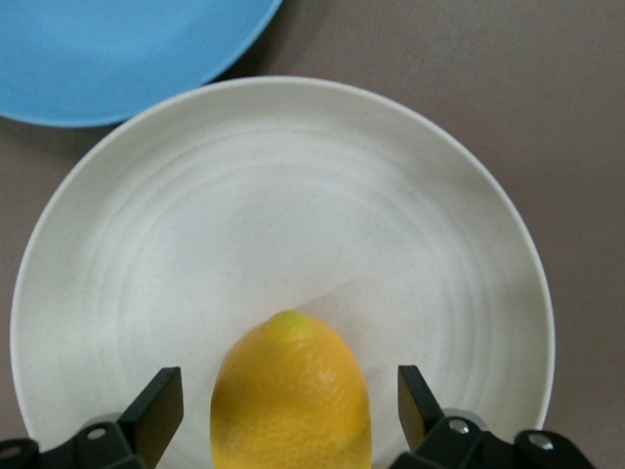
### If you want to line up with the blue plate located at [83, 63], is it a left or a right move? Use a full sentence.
Relative to the end effector, the blue plate located at [83, 63] falls on the left.

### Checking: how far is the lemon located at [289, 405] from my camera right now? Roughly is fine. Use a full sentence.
The lemon located at [289, 405] lies at roughly 130 millimetres from the camera.

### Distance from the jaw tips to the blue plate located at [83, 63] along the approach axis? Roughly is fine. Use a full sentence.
Along the gripper's pointing direction, the blue plate located at [83, 63] lies ahead of the fingertips by 17 millimetres.

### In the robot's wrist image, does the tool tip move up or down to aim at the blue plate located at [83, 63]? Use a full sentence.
From the wrist cam's viewpoint, getting the tool on the blue plate located at [83, 63] means going up.

